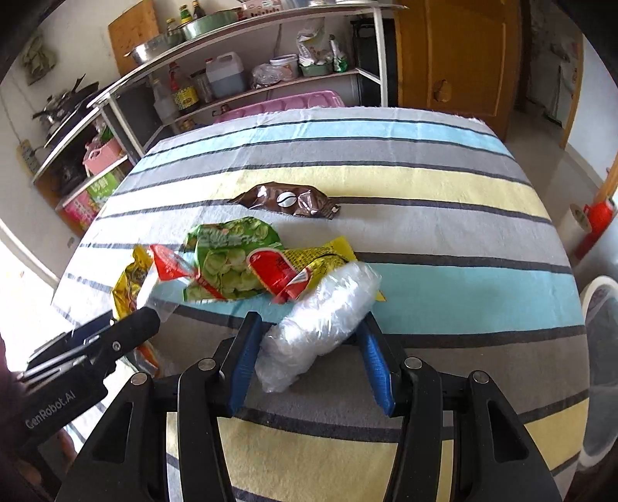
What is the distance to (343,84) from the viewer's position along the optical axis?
941 mm

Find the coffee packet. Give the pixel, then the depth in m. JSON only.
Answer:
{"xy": [288, 201], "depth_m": 0.168}

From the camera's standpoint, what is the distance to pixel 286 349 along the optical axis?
0.098 m

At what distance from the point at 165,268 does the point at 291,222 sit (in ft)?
0.309

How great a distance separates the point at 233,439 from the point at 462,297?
0.504 feet

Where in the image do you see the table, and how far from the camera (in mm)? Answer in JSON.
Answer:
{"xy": [444, 185], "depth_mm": 170}

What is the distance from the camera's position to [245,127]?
29.7cm

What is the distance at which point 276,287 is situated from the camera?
117mm

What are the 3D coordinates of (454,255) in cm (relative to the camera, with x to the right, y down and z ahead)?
(9.6, -0.3, 13.4)

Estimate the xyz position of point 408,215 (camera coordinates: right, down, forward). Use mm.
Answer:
(73, -32, 158)

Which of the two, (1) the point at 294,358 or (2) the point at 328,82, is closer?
(1) the point at 294,358

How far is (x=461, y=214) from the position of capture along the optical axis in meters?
0.151

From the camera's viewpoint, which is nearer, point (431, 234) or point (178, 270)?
point (178, 270)

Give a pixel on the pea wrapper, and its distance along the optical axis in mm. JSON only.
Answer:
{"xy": [228, 259], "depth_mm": 124}

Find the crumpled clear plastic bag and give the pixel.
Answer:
(321, 321)

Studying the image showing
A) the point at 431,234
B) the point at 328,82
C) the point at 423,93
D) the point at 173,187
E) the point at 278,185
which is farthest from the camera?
the point at 328,82

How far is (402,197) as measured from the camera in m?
0.170

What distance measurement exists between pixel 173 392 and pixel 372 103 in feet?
4.129

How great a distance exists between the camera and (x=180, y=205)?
21.7cm

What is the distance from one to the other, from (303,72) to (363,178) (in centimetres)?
102.6

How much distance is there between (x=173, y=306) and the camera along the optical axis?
0.481ft
